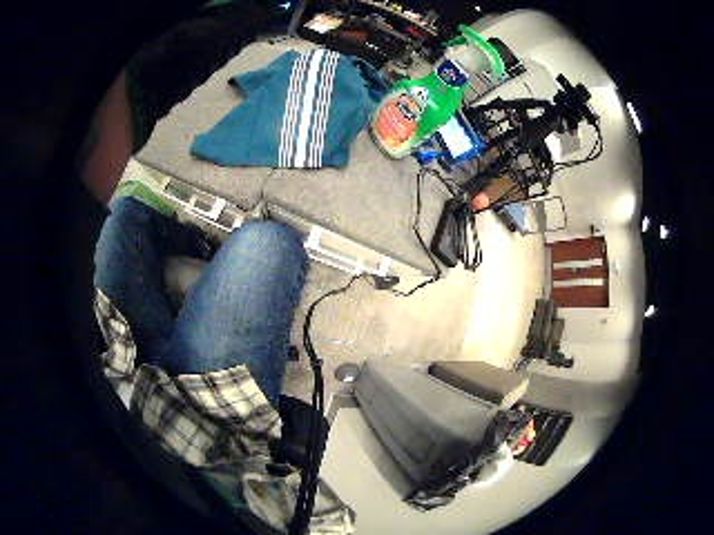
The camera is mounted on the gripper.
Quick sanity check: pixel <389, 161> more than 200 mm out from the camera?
Yes.

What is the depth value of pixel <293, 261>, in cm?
25.2 cm.

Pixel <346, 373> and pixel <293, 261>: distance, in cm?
78.9 cm.

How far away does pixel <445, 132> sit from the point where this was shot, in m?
0.356 m.

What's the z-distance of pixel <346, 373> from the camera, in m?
0.766 m.

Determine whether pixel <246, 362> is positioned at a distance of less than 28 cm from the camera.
Yes.

